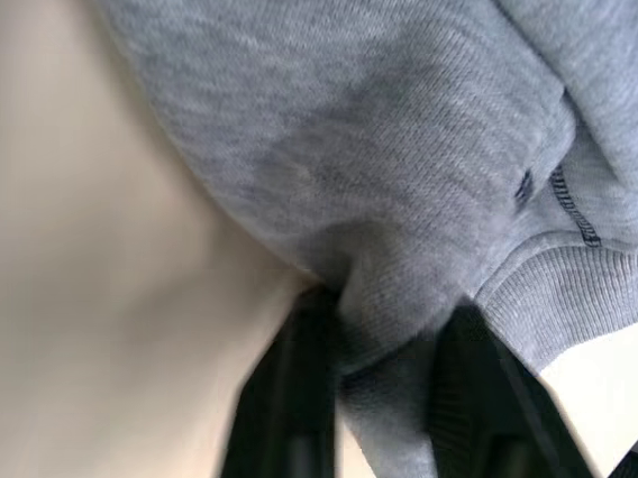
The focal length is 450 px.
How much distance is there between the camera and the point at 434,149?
0.06 m

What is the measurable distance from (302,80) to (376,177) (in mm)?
17

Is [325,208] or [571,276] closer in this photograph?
[325,208]

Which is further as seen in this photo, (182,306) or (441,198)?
(182,306)

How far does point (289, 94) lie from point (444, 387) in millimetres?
50

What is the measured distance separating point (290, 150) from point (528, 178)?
0.04 metres

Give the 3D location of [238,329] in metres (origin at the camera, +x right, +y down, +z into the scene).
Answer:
(-0.018, 0.020, 0.100)

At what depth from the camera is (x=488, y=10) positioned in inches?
2.51

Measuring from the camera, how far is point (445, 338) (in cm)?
6.8

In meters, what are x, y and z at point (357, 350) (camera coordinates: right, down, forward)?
(0.006, 0.018, 0.071)

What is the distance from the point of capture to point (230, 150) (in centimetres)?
6.8

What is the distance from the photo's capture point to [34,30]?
6.5cm

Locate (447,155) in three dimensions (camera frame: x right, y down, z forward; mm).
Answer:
(18, -12, 64)

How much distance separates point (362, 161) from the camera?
6.5 centimetres

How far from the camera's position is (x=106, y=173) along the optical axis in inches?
3.02

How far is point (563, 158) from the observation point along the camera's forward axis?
0.297 ft

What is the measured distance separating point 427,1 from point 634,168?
55 millimetres

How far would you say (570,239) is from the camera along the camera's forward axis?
0.360 feet

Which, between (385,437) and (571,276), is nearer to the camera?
(385,437)

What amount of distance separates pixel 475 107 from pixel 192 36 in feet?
0.13

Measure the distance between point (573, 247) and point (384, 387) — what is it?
0.223 ft
